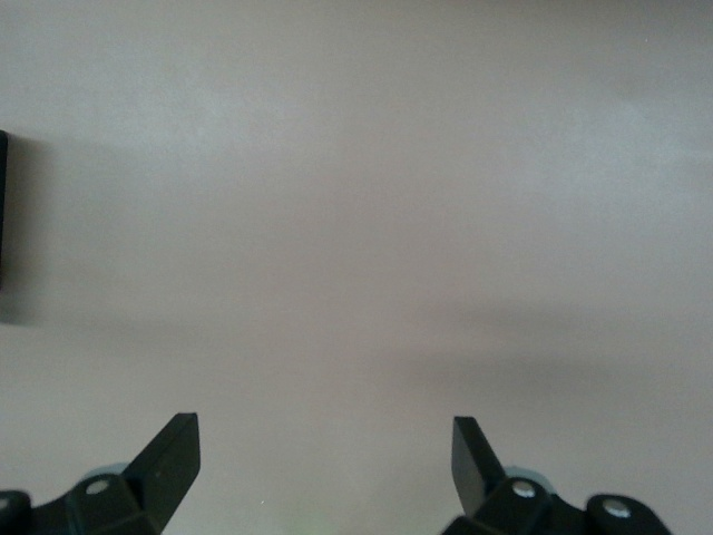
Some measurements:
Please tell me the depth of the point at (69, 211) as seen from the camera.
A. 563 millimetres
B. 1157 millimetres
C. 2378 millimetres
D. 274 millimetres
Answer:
A
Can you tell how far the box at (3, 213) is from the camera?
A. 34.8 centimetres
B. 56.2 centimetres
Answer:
B
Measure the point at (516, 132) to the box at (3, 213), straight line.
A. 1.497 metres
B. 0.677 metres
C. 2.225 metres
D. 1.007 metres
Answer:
B
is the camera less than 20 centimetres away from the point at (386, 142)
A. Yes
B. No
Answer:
B
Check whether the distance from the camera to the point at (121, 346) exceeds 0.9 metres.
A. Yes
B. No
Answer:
B
